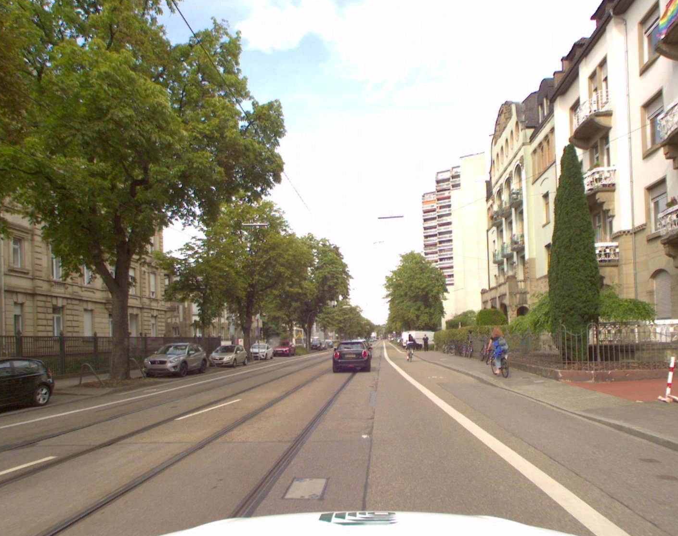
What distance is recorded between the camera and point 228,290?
1380 inches

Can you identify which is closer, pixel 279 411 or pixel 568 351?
pixel 279 411

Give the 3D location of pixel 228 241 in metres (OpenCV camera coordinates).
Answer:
(-7.91, -1.70, 34.44)

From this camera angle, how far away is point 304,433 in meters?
7.39

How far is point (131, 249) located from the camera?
1915 centimetres

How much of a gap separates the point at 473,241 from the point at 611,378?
5230cm

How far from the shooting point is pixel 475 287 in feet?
205

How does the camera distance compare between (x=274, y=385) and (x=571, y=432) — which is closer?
(x=571, y=432)

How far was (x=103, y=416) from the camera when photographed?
994 cm

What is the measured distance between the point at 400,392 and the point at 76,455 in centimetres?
822

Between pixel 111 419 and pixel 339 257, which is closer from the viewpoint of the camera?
pixel 111 419

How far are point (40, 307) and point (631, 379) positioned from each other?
100ft

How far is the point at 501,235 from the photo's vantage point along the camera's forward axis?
43224mm

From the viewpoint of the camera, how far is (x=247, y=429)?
7717 mm

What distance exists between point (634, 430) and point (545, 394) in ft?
14.3

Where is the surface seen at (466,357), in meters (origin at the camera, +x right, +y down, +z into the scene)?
(7.74, 5.36, 27.49)

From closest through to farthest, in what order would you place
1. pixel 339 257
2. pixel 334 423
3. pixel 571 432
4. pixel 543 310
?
1. pixel 571 432
2. pixel 334 423
3. pixel 543 310
4. pixel 339 257

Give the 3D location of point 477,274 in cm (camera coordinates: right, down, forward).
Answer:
(1864, 108, 6266)

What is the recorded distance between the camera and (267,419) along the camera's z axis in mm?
8688

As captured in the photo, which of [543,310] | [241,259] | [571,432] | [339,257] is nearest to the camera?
[571,432]

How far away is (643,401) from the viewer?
29.4 feet

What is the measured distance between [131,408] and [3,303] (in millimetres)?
20068

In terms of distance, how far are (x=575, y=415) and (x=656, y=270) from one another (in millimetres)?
14051
